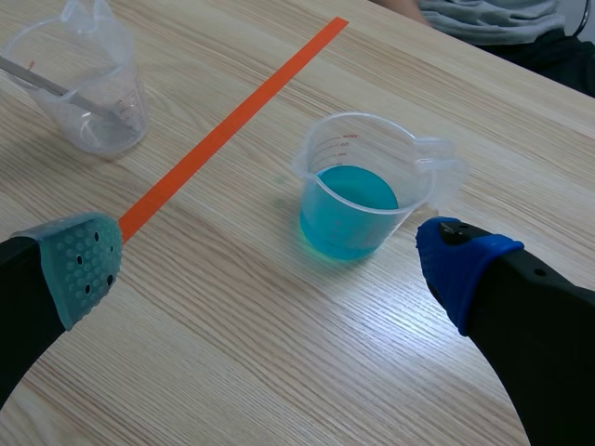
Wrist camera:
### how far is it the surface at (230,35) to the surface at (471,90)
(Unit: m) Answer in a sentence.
As the crow flies, the surface at (230,35) to the surface at (471,90) is 0.295m.

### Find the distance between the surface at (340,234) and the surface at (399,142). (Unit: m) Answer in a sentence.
Measured in 3D, the distance from the surface at (340,234) to the surface at (399,142) is 0.085m.

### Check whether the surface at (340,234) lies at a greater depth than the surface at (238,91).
no

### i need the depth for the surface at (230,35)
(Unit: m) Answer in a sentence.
Looking through the camera, the surface at (230,35) is about 0.434m away.

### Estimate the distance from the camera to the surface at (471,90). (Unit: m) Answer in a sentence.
From where the picture was taken, the surface at (471,90) is about 0.427m away.

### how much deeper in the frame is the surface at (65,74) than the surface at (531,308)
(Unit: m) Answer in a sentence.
Taking the surface at (531,308) as the reference, the surface at (65,74) is farther away by 0.247m.

